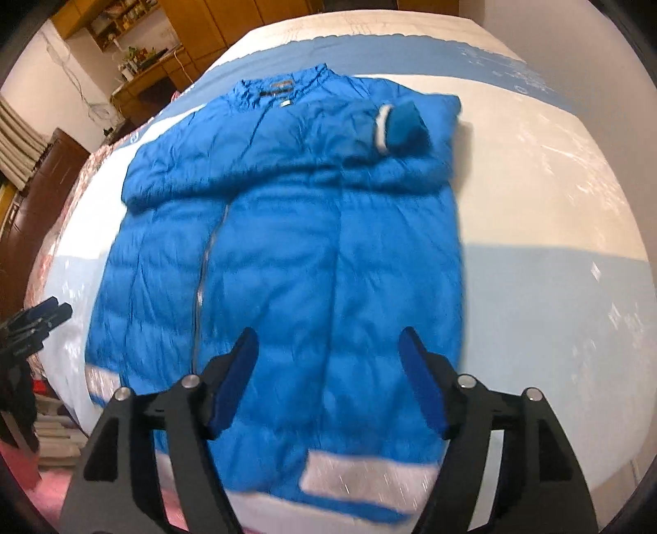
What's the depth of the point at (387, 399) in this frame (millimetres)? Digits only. 159
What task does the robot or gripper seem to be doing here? It seems to be folding a jacket laid out on a bed.
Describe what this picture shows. A wide-angle view shows a bright blue puffer jacket spread on a bed with pale blue and cream bedding, with dark gripper fingers in the foreground and wooden cabinets behind.
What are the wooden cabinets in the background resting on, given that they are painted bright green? They aren't green; they're orange-brown wood.
